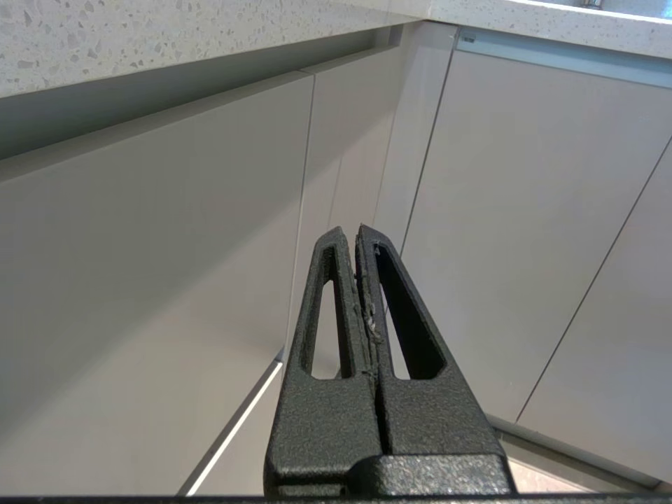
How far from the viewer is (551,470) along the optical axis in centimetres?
100.1

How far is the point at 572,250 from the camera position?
76.6cm

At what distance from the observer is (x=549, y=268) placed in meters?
0.792

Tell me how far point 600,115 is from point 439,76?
9.15 inches

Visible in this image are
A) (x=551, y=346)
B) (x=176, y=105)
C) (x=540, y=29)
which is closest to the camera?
(x=176, y=105)

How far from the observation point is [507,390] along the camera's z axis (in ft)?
3.127

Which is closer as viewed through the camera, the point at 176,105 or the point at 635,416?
the point at 176,105

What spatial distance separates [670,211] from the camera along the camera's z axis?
0.688 m

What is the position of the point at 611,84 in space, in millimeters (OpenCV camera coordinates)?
(371, -227, 633)

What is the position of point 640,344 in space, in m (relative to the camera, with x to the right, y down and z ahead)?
(0.525, 0.161, 0.804)

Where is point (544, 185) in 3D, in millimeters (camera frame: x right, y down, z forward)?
(325, -104, 730)

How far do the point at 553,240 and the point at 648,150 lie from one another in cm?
18.3

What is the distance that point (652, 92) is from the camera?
0.622 metres

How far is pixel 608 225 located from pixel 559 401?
0.394 m

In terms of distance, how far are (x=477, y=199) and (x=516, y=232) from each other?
0.287ft

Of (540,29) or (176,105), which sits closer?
(176,105)

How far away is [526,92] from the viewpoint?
672mm

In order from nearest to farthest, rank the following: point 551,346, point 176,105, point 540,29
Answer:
point 176,105, point 540,29, point 551,346

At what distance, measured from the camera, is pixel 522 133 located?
2.301 feet

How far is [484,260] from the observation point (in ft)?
2.710

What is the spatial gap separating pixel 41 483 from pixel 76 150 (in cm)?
18.8

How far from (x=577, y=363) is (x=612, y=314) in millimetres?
126

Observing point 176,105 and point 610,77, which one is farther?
point 610,77
